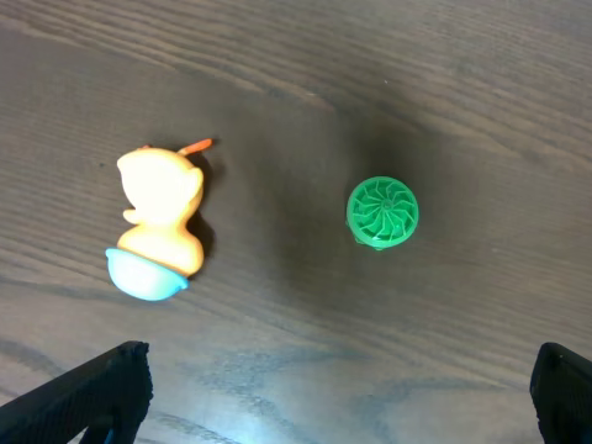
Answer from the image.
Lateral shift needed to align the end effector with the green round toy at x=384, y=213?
right 0.034 m
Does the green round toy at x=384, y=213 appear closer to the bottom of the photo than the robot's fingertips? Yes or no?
no
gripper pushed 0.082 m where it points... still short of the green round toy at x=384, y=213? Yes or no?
yes
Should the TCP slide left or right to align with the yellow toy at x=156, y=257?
left
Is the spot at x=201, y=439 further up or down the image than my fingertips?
down
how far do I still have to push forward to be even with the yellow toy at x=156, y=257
approx. 0.144 m
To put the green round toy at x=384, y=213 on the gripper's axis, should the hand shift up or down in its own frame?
down
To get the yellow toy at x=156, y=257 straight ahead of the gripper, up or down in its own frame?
down
